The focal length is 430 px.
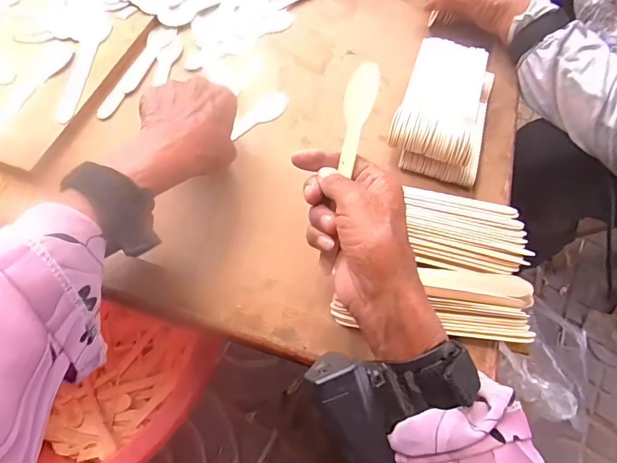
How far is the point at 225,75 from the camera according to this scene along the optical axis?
47.8 cm

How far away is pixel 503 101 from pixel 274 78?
0.844 feet

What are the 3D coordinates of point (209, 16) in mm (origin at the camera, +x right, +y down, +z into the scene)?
(-118, -254, 511)

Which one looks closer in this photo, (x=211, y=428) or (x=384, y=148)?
(x=384, y=148)

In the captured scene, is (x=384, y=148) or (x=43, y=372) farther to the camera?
(x=384, y=148)

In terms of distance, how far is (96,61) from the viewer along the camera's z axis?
0.45m

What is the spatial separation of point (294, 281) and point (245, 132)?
0.557 feet

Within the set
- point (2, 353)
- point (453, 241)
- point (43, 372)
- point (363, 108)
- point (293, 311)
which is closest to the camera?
point (2, 353)

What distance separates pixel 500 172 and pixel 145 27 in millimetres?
415

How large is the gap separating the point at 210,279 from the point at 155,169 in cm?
11.5

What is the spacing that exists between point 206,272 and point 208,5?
0.34m

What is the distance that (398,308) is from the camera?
24.4 cm

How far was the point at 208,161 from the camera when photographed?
0.33m

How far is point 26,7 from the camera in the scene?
489 millimetres

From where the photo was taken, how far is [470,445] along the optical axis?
22.6 cm

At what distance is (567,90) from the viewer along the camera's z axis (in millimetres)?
450

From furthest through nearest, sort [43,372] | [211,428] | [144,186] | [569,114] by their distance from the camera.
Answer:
1. [211,428]
2. [569,114]
3. [144,186]
4. [43,372]

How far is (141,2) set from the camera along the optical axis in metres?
0.49

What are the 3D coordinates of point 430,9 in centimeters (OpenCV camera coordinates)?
(15.3, -27.8, 54.2)

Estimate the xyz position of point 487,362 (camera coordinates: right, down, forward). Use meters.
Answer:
(0.142, 0.104, 0.342)

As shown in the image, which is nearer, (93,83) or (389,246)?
(389,246)

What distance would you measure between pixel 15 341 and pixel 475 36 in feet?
1.86

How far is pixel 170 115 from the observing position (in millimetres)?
329
